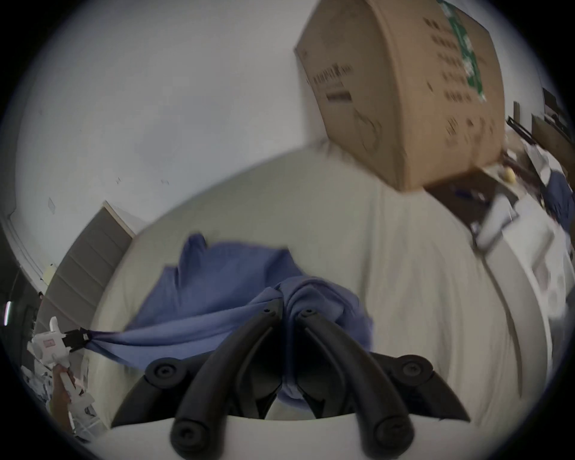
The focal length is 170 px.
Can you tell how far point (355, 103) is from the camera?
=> 12.7 inches
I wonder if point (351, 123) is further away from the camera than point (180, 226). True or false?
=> False
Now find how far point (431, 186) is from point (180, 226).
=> 32.1 inches
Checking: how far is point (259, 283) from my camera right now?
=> 10.5 inches
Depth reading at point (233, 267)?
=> 12.3 inches
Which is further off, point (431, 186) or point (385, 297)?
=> Point (431, 186)
